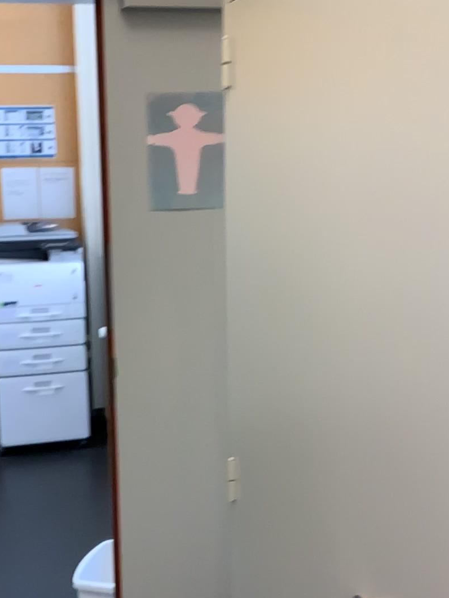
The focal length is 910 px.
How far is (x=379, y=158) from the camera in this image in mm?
1150

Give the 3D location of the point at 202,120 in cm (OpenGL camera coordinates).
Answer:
(-6, 47, -241)

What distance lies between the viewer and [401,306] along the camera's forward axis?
112 centimetres

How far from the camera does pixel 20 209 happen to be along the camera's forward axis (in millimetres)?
4848

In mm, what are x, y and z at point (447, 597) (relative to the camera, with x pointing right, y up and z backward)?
(255, -342, -1047)

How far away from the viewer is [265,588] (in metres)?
1.74

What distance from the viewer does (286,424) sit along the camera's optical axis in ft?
4.82

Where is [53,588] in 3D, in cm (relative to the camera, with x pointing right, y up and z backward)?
(-63, -109, -331)

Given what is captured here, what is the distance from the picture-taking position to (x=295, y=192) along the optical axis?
138cm

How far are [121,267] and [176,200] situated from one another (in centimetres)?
23

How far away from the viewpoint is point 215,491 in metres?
2.58

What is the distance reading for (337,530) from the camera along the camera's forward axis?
139 centimetres

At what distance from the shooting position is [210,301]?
2456mm
